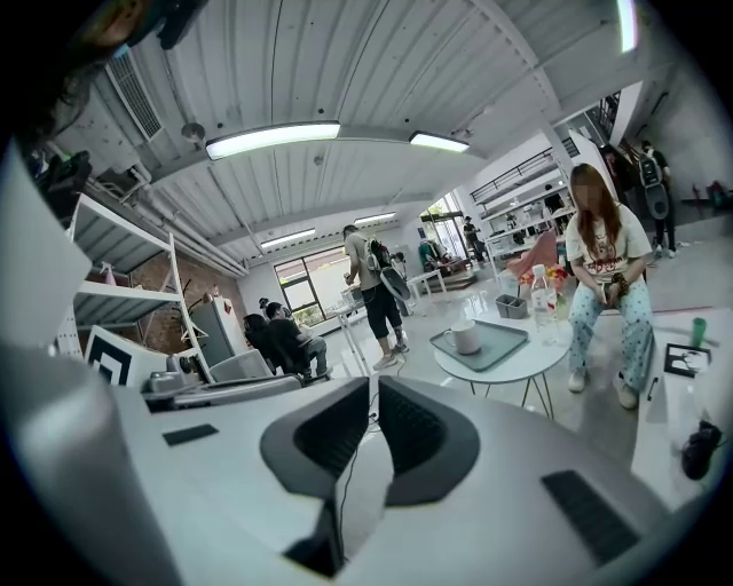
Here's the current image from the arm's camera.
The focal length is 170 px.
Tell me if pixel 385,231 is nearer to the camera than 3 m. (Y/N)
N.

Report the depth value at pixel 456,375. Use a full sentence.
The picture puts pixel 456,375 at a depth of 0.44 m.

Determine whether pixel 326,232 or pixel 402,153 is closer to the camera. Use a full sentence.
Weighing pixel 326,232 against pixel 402,153 for camera distance, the nearer is pixel 402,153.

